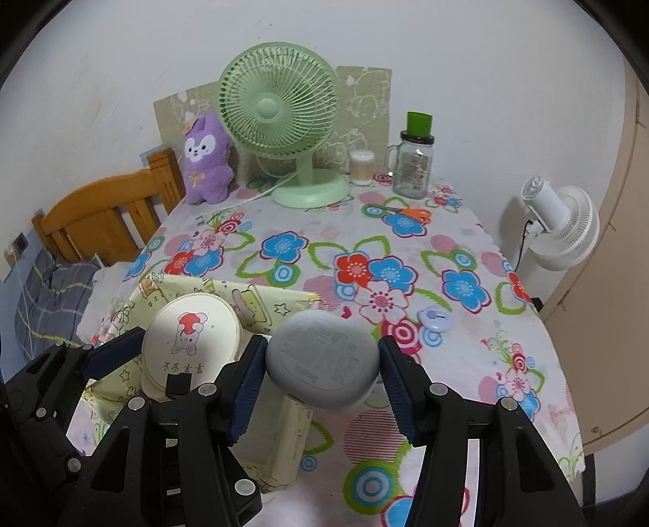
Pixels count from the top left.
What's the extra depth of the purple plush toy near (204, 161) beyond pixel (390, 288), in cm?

14.5 cm

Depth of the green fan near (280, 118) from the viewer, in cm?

32.6 cm

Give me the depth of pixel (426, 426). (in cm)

6.3 cm

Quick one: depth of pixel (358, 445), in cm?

19.6 cm

